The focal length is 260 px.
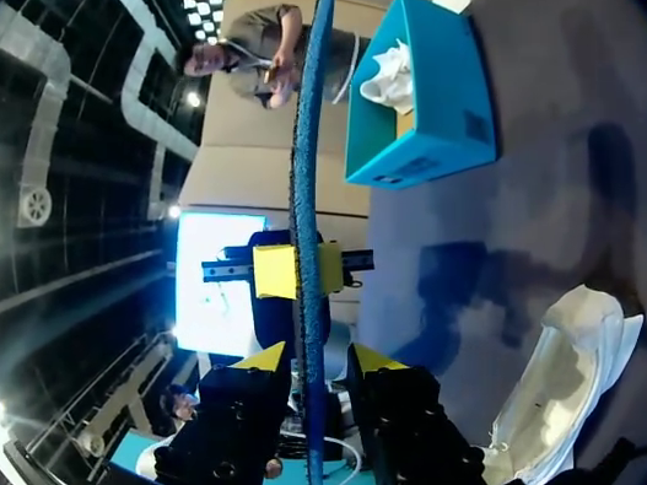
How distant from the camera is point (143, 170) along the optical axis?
13.469ft

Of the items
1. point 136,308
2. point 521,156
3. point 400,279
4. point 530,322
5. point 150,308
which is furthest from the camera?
point 150,308

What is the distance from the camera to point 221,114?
6.521 ft

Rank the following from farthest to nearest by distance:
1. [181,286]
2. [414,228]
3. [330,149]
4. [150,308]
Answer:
[150,308] > [330,149] > [181,286] > [414,228]

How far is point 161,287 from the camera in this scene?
4.970m

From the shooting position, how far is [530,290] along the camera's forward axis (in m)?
0.230

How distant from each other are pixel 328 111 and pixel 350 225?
1065 mm

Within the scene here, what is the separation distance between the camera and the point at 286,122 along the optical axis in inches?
82.02

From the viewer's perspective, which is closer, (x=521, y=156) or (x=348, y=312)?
(x=521, y=156)

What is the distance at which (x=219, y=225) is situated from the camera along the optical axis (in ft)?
5.618

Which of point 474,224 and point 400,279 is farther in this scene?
point 400,279

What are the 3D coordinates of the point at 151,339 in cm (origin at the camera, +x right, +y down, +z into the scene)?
(-379.3, 211.9, 449.7)

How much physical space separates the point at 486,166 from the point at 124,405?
6.146 meters

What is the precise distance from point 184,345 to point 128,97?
14.659 ft

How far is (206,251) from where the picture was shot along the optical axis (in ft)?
5.545

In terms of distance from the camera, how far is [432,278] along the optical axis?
1.509 ft

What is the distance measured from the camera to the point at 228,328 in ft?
5.612

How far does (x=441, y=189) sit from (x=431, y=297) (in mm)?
207

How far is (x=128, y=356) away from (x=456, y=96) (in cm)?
586.5

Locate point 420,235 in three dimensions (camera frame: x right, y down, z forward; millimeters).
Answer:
(205, -16, 520)

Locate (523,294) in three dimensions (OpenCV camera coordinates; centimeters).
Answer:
(24.3, 6.1, 24.1)

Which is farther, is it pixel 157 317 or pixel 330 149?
pixel 157 317

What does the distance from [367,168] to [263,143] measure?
1884 mm
